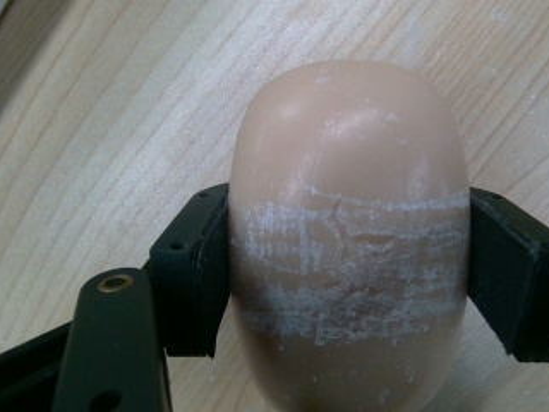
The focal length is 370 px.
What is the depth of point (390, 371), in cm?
7.2
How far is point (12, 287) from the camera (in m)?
0.12
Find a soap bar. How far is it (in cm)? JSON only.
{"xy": [349, 189], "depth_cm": 6.4}
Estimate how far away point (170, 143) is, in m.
0.12
